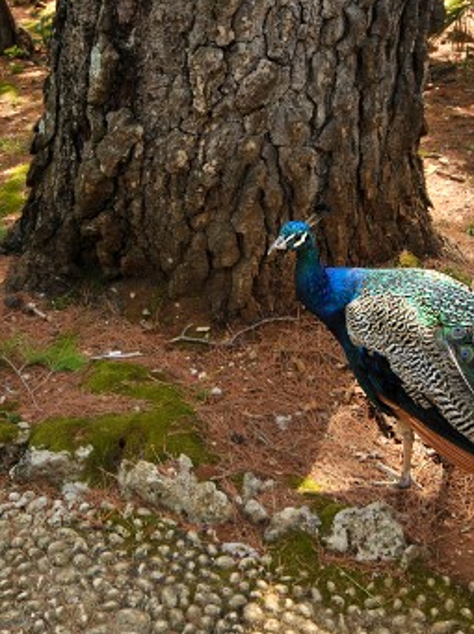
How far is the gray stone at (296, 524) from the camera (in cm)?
344.9
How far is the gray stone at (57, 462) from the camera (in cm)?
373.6
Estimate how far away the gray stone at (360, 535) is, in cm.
337.5
